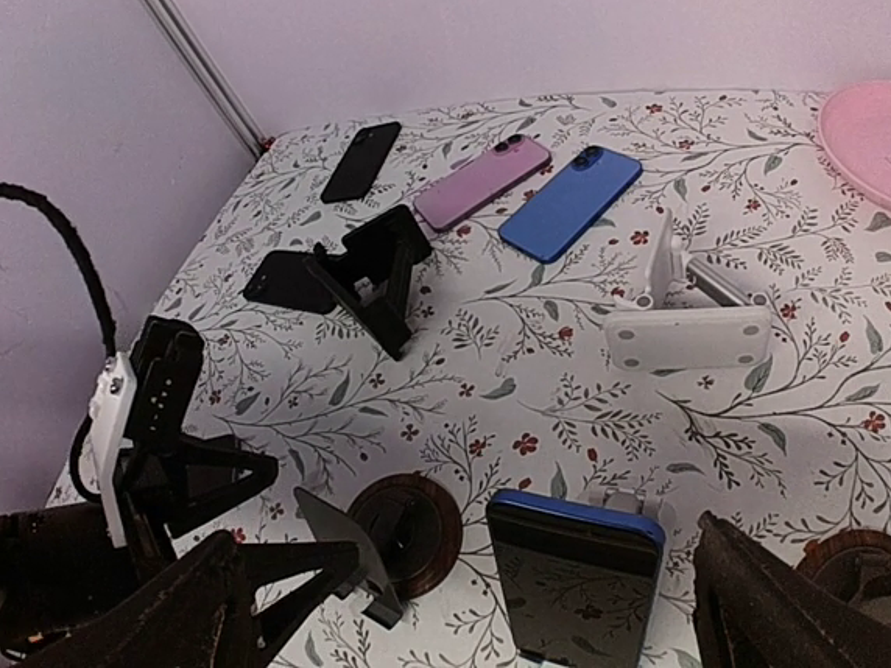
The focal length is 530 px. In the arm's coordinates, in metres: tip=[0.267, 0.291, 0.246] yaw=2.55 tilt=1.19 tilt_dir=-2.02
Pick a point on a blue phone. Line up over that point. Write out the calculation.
Blue phone: pixel (580, 566)
Going straight down, the gripper lands at: (588, 618)
Gap right in the image ≈ 0.004 m
Gap up in the image ≈ 0.019 m
Image right, in the arm's axes = (cos(yaw), sin(yaw)) = (cos(2.55), sin(2.55)) = (-0.830, 0.558)
Image up, in the arm's axes = (-sin(yaw), cos(yaw)) = (-0.558, -0.830)
Move = gap right · image right + gap up · image up = 0.004 · (-0.830, 0.558) + 0.019 · (-0.558, -0.830) = (-0.014, -0.014) m
New position = tip + move = (0.267, 0.291) + (-0.014, -0.014) = (0.253, 0.277) m
Distance to move = √((-0.014)² + (-0.014)²) = 0.01980 m
Lined up before moving (within 0.02 m)? 0.01980 < 0.02, so yes
